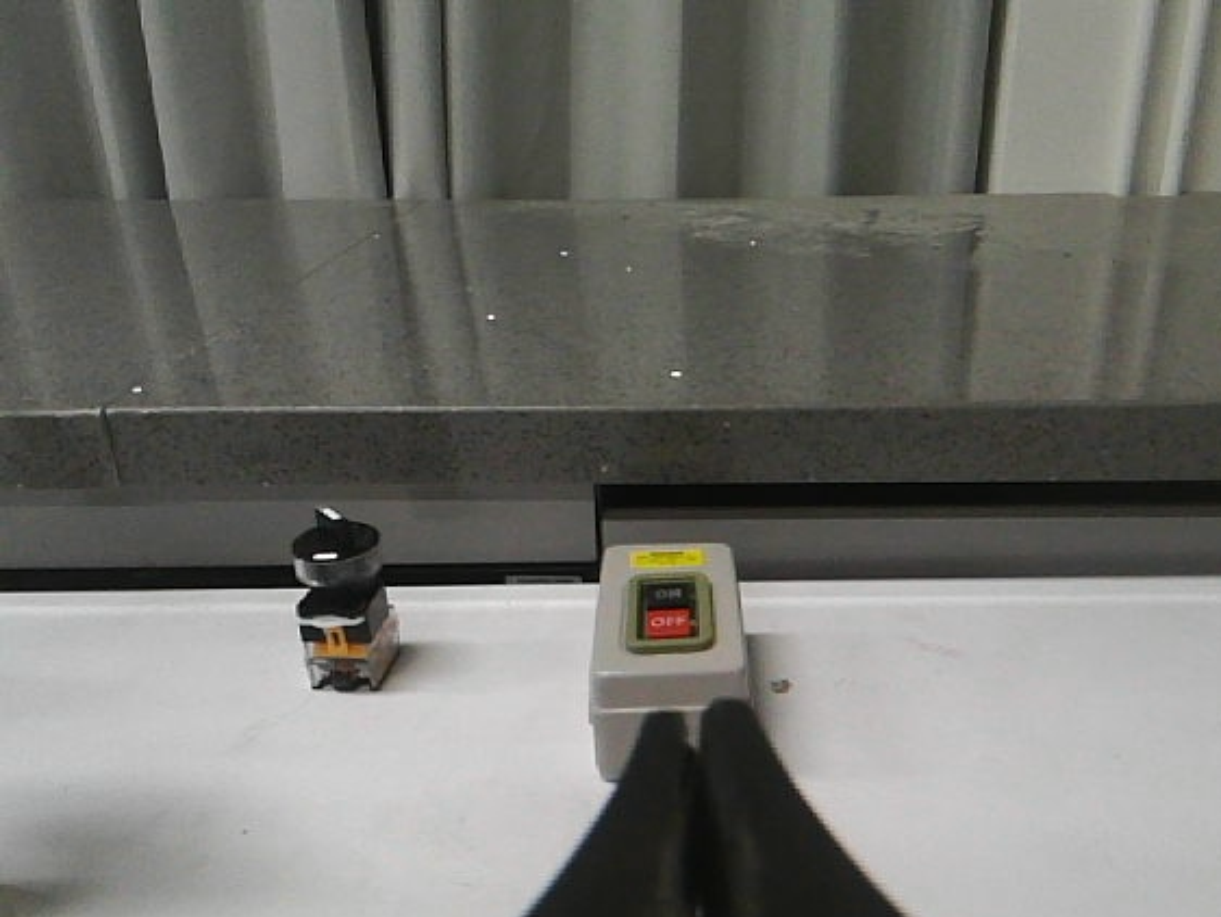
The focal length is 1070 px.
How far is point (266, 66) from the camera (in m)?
1.033
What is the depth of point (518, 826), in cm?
38.7
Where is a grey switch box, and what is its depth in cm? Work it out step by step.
Location: (668, 624)
Edges: (592, 663), (746, 658)
Apparent size = √((746 − 592)² + (663 − 658)²) = 154 px
True size ≈ 5.7 cm
Distance from the camera = focal length × true size ÷ apparent size = 1070 × 5.7 ÷ 154 = 39.6 cm
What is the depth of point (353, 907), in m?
0.351
